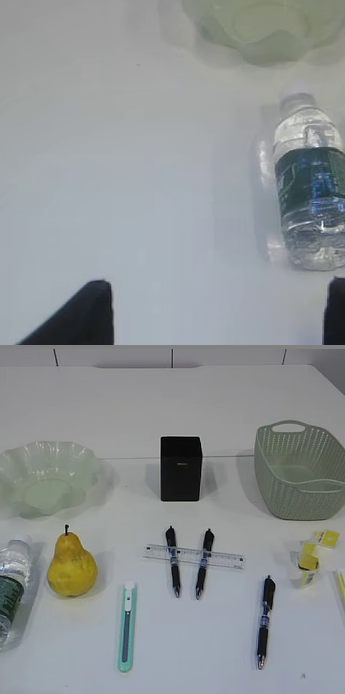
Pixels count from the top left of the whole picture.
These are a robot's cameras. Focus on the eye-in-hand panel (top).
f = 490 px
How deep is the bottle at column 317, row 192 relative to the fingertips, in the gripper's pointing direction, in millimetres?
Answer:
The bottle at column 317, row 192: 232 mm.
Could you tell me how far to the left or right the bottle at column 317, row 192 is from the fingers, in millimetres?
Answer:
Approximately 76 mm to the right.
